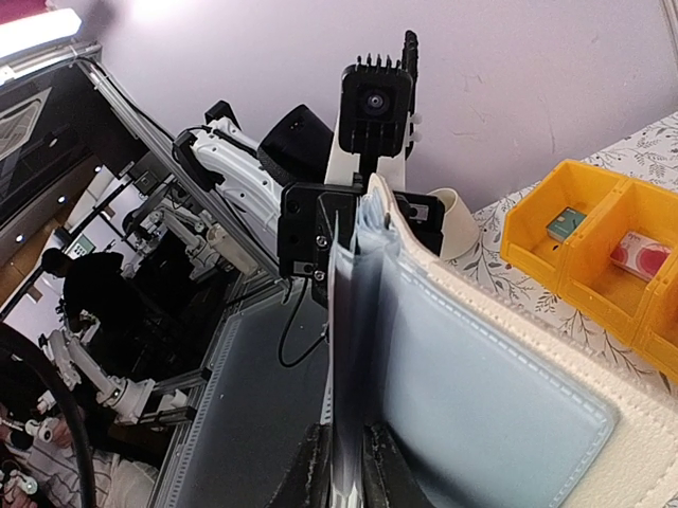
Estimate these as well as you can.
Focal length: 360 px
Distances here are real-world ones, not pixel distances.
From pixel <200, 58> to pixel <83, 354> it is 828 mm.
Pixel <512, 262> and pixel <634, 198> sit about 196 mm from each other.
Checking pixel <250, 268> against pixel <200, 58>, the farther from the camera turns out to be pixel <250, 268>.
Pixel <512, 262> lies at roughly 471 mm from the camera.
Checking pixel <206, 20> against pixel <83, 354>, the one with less depth is pixel <206, 20>.
The vector from pixel <250, 268> to pixel <206, 20> has a length of 718 mm.
From where the picture was taken, pixel <207, 89> is about 614 mm away.
The depth of pixel <634, 198> is 346 mm.
